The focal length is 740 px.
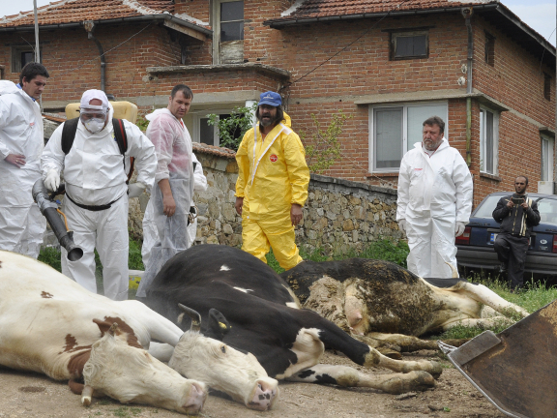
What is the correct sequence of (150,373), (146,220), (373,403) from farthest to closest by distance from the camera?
(146,220) → (373,403) → (150,373)

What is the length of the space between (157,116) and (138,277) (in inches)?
64.1

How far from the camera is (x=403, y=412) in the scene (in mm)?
3609

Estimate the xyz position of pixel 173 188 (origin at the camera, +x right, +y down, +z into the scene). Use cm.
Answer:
(-97, -19, 683)

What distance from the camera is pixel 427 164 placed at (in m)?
8.34

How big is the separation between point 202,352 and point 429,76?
47.9 ft

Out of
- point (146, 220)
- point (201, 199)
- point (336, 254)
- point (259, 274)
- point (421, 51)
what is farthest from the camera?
point (421, 51)

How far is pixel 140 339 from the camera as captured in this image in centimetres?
362

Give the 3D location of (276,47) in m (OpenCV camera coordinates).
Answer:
(-0.06, -3.90, 18.07)

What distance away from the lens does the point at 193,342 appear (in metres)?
3.37

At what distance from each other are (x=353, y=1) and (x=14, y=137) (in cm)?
1236

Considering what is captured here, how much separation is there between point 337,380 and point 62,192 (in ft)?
8.90

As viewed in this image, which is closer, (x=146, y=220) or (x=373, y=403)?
(x=373, y=403)

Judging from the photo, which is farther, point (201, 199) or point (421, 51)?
point (421, 51)

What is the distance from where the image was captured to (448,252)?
26.7 feet

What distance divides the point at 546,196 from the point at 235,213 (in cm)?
497

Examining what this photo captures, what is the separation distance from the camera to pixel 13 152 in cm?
680

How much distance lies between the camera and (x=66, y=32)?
18.4 m

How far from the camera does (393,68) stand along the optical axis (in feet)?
56.6

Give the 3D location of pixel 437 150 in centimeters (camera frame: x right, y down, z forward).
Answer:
(178, -66, 841)

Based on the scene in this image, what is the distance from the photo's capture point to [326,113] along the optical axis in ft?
58.0

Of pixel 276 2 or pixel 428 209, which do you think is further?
pixel 276 2

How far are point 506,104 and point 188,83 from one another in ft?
26.0
